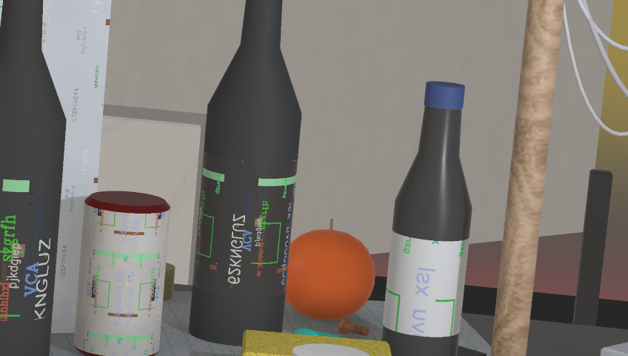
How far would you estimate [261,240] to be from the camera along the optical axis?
1.891 meters

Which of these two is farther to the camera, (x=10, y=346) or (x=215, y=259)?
(x=215, y=259)

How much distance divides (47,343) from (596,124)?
18.454ft

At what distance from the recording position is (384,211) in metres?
6.726

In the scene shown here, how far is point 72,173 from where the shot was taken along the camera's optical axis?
186.7cm

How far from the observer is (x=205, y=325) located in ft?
6.263

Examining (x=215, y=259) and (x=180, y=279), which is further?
(x=180, y=279)

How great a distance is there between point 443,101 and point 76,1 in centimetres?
29.5

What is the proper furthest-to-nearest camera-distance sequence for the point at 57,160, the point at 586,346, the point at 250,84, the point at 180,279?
1. the point at 180,279
2. the point at 586,346
3. the point at 250,84
4. the point at 57,160

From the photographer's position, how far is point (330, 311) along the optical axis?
78.41 inches

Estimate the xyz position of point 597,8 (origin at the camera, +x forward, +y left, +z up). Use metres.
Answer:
(7.198, -0.857, 0.512)

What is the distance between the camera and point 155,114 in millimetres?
4219

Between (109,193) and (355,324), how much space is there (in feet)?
0.842

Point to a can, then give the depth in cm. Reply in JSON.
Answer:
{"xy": [121, 274], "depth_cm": 180.4}

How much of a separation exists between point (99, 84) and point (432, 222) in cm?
28.4

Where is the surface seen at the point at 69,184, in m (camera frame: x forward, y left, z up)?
(1.868, 0.192, -0.005)

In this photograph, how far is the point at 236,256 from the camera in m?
1.891

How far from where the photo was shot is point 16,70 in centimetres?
173.4
